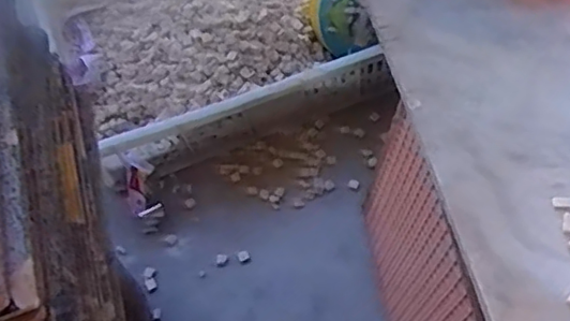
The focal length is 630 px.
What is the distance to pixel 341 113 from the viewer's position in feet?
3.648

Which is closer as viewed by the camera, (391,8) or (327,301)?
(391,8)

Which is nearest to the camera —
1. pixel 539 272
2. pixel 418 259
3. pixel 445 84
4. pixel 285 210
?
pixel 539 272

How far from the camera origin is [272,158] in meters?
1.085

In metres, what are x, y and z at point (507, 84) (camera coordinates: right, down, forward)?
(0.194, -0.066, 0.530)

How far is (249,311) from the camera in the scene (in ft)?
3.161

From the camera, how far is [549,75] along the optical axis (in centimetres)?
53.0

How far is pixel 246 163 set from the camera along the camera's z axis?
1.086m

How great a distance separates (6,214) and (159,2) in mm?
643

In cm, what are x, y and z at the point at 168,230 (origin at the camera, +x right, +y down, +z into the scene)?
(-18.3, 11.0, 103.5)

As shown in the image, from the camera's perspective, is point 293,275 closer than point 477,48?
No

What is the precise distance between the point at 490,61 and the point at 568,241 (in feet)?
0.564

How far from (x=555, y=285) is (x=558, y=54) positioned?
21.1cm

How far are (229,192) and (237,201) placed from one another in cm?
2.0

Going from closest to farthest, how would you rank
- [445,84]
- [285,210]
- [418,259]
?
[445,84] → [418,259] → [285,210]

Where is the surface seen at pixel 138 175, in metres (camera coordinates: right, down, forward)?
(-0.219, 0.021, 0.985)

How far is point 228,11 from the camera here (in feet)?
3.301

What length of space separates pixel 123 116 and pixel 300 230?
33.2 cm

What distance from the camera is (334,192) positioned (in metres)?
1.047

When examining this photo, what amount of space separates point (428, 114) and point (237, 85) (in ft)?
1.637

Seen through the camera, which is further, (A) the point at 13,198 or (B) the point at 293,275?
(B) the point at 293,275

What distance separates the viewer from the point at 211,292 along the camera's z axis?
0.986 meters

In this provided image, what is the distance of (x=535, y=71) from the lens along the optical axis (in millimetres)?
533
